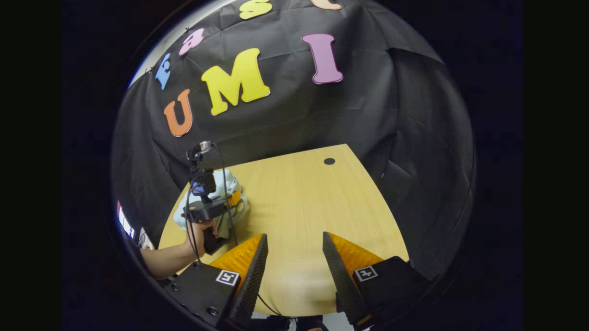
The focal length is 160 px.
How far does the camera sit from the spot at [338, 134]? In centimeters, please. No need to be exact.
Estimated at 80 cm.
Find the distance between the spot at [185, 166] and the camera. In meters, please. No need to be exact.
It's about 0.90 m away.
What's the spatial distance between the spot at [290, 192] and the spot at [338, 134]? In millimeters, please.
Around 460 mm, point to point.
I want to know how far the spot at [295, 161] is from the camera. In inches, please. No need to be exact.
30 in, roughly.
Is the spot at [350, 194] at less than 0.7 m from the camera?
yes
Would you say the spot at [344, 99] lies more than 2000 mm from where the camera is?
no
